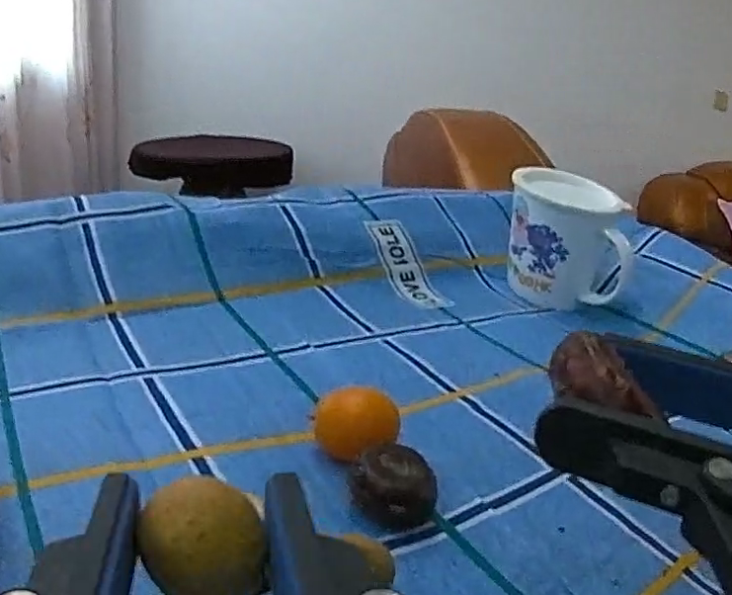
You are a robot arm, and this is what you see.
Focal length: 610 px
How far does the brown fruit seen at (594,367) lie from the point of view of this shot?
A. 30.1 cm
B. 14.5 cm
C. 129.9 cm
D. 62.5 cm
B. 14.5 cm

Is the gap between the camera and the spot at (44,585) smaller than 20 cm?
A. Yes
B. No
A. Yes

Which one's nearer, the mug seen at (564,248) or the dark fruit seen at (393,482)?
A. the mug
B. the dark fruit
B. the dark fruit

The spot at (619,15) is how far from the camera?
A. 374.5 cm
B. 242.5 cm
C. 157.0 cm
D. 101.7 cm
B. 242.5 cm

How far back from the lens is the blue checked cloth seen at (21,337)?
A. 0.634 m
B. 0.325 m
B. 0.325 m

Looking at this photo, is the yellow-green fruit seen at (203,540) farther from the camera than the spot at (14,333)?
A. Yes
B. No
B. No

